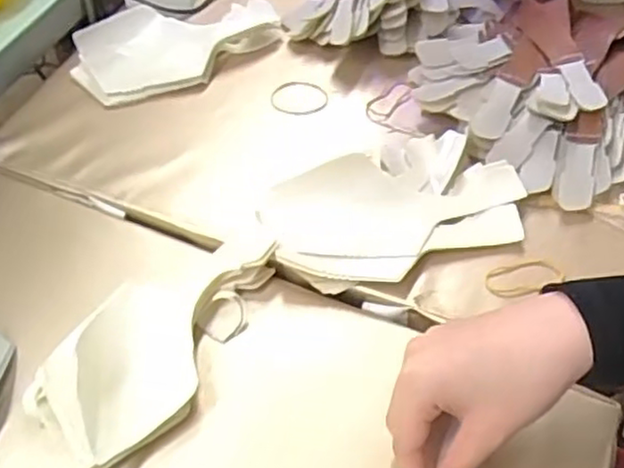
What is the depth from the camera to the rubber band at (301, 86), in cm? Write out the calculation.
Opposite edges: (270, 98), (329, 98)
True size across the view ≈ 5.2 cm
Apparent size = 329 - 270 = 59 px
Focal length ≈ 690 px
Distance from the camera = focal length × true size / apparent size = 690 × 5.2 / 59 = 60.8 cm
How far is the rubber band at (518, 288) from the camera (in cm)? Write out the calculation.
Opposite edges: (486, 289), (560, 270)
True size across the view ≈ 5.4 cm
Apparent size = √((560 - 486)² + (289 - 270)²) = 76 px
Distance from the camera = focal length × true size / apparent size = 690 × 5.4 / 76 = 49.0 cm
